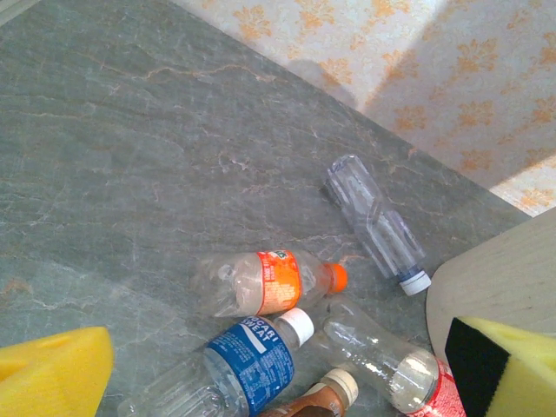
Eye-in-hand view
Direction to move the gripper sideways, toward the blue-label bottle @ (243, 360): left.
Carrying the blue-label bottle @ (243, 360) to the white-capped bottle @ (373, 217) means a horizontal move to the right in the frame.
Going from the orange-capped bottle @ (269, 282) to the white-capped bottle @ (373, 217) in camera left/right, up/down and forward/back terms: 12.2 centimetres right, 5.3 centimetres up and 10.9 centimetres forward.
Pushing the blue-label bottle @ (243, 360) to the white-capped bottle @ (373, 217) moves it, in depth from the camera, farther
the on-screen vertical direction for getting the blue-label bottle @ (243, 360) to the white-capped bottle @ (373, 217) is up
